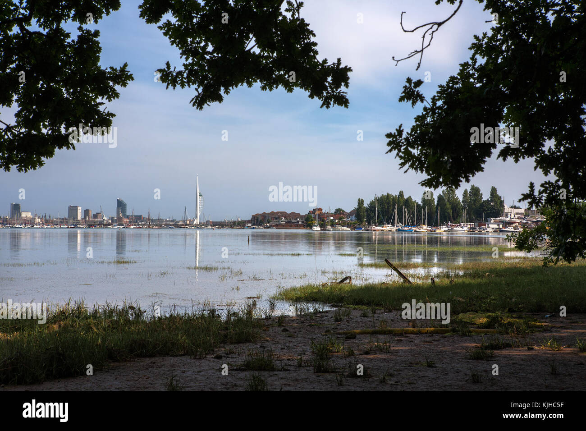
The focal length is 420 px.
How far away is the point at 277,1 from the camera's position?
9.14m

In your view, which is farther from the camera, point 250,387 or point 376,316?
point 376,316

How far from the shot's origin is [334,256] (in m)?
54.7

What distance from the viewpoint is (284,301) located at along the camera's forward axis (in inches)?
828

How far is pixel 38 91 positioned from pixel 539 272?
28.7 metres

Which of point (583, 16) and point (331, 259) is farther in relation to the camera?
point (331, 259)

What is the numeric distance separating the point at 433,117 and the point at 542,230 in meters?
11.3

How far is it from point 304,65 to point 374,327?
800cm

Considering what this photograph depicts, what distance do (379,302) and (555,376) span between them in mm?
11090

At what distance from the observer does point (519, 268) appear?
104 feet

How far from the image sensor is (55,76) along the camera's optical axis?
10578mm

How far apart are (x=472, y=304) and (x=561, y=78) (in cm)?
917

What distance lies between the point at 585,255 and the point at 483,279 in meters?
14.8

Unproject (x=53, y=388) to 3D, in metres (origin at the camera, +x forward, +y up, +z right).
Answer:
(6.99, -2.91, -4.02)

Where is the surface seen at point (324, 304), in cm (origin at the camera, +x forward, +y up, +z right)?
(1972, -423, 151)

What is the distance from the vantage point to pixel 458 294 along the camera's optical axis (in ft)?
61.0

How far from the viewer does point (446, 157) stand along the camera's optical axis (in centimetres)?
824

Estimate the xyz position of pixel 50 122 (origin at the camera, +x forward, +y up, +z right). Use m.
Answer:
(10.59, 2.37, -6.18)

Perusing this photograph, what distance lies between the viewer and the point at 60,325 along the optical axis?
13.0m

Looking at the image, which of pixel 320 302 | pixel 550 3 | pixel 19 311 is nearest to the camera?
pixel 550 3

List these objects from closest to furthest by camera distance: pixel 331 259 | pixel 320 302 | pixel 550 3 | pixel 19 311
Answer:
pixel 550 3
pixel 19 311
pixel 320 302
pixel 331 259

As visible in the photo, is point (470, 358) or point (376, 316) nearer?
point (470, 358)
